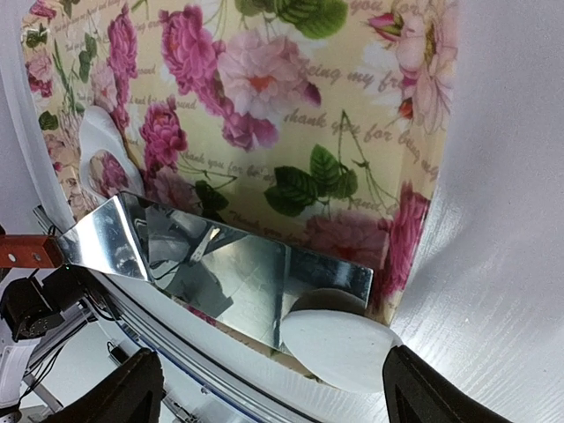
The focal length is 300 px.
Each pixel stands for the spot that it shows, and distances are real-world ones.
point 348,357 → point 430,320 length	3.6 centimeters
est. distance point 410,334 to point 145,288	25.1 centimeters
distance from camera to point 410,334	11.5 centimeters
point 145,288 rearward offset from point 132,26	17.2 centimeters
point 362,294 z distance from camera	10.1 centimeters
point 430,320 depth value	10.5 centimeters
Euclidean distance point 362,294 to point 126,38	14.8 centimeters
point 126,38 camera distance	11.3 centimeters
